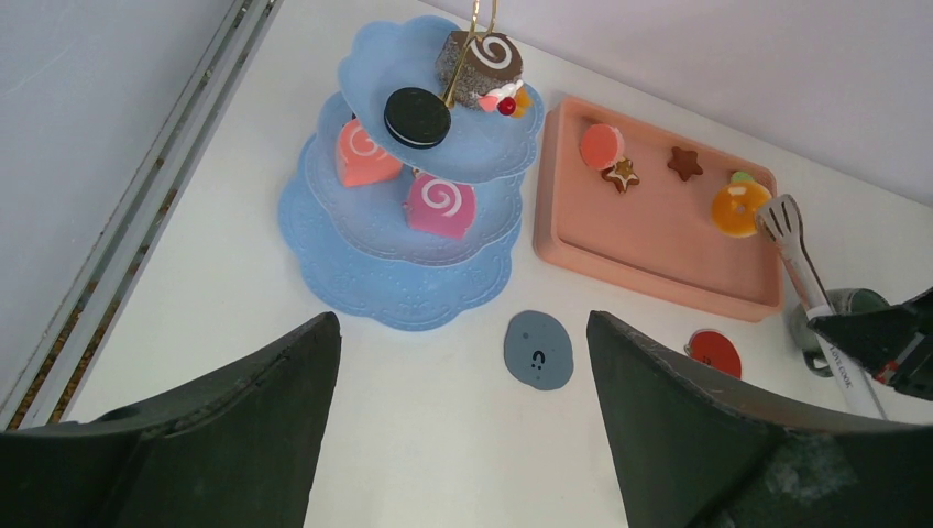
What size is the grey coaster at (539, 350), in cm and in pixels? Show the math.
True span: about 8.7 cm
Edges: (538, 311), (538, 389)
Span in the image = 389 - 311 = 78 px
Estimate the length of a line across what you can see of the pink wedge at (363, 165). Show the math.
True span: about 4.9 cm
Edges: (338, 141), (381, 182)
Span in the image = sqrt((381 - 338)^2 + (182 - 141)^2) = 59 px
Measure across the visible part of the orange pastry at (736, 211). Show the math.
True span: about 8.2 cm
Edges: (727, 235), (750, 176)
Span in the image = sqrt((750 - 727)^2 + (235 - 176)^2) = 63 px
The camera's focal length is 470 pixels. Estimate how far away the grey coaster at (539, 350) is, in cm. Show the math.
Distance from the camera = focal length * true span / span in the image = 470 * 8.7 / 78 = 52.4 cm
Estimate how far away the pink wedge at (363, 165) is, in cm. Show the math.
Distance from the camera = focal length * true span / span in the image = 470 * 4.9 / 59 = 39.0 cm
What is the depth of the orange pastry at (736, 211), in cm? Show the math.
Distance from the camera = focal length * true span / span in the image = 470 * 8.2 / 63 = 61.2 cm
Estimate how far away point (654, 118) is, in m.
0.702
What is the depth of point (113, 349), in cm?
41.6
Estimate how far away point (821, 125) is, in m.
0.715
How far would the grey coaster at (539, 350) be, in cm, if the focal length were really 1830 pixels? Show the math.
Distance from the camera = focal length * true span / span in the image = 1830 * 8.7 / 78 = 204.1 cm
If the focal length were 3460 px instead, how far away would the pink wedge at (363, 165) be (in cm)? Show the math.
Distance from the camera = focal length * true span / span in the image = 3460 * 4.9 / 59 = 287.4 cm
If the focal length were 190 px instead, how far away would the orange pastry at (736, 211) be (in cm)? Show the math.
Distance from the camera = focal length * true span / span in the image = 190 * 8.2 / 63 = 24.7 cm
